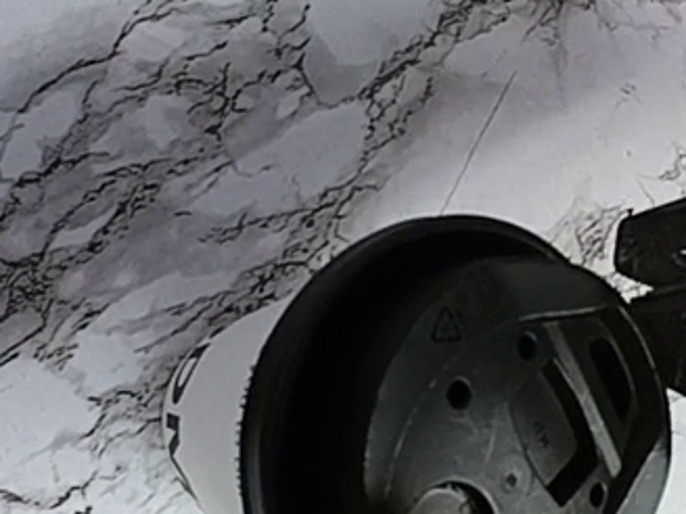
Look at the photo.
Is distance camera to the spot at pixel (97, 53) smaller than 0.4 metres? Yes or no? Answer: yes
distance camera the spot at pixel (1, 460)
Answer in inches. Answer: 7.1 inches from the camera.
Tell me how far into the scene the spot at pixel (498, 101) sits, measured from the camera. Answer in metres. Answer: I'd say 0.288 metres.
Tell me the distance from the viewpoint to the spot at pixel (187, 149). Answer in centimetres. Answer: Approximately 22.0 centimetres.
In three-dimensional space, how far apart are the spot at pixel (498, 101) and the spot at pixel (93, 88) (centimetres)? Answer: I get 16.6 centimetres.
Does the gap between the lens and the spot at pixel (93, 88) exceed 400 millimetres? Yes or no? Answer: no
